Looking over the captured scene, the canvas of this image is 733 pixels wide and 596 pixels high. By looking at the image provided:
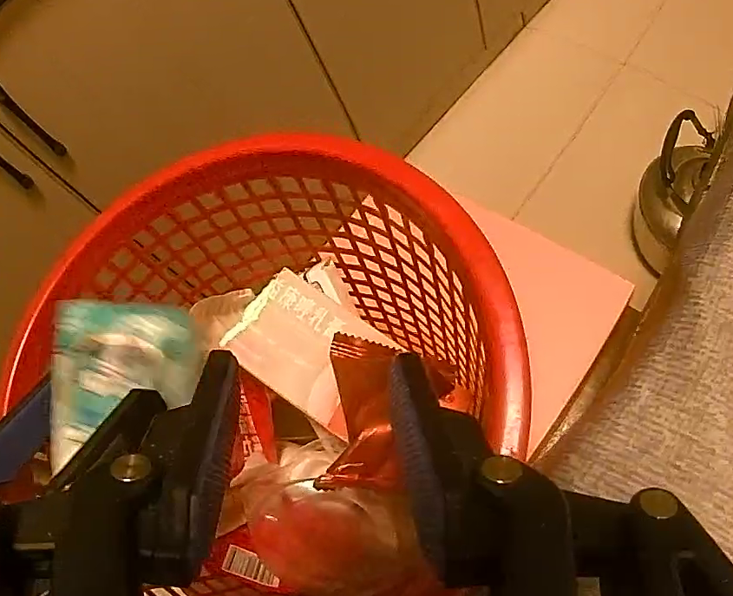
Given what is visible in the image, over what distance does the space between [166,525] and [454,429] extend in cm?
5.3

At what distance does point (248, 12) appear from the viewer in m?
0.61

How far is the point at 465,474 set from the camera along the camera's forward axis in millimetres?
83

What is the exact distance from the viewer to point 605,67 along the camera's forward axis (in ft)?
3.36

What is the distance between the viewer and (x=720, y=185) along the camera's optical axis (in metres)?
0.15

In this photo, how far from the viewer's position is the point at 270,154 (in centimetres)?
19.9

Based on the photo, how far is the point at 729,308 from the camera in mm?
127

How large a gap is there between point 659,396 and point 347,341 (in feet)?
0.41

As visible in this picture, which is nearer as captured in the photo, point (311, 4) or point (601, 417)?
point (601, 417)

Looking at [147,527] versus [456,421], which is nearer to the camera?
[147,527]

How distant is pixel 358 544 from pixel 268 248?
139 mm

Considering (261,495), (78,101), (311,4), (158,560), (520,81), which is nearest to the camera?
(158,560)

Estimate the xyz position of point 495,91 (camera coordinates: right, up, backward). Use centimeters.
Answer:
(29.2, 44.2, -108.0)

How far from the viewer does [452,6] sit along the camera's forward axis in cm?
89.4

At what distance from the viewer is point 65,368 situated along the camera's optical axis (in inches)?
6.58

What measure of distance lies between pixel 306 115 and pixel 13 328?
0.55 metres

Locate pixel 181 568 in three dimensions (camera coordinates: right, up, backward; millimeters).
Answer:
(-24, -39, -65)

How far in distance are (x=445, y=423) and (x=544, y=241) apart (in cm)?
28.1

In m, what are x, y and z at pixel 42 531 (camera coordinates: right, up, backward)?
(-0.046, -0.037, -0.063)

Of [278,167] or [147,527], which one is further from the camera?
[278,167]

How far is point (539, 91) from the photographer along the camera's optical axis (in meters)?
1.05

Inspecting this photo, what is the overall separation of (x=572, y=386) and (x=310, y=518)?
7.69 inches

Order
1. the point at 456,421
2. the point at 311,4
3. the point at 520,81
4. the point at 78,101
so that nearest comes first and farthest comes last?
the point at 456,421, the point at 78,101, the point at 311,4, the point at 520,81
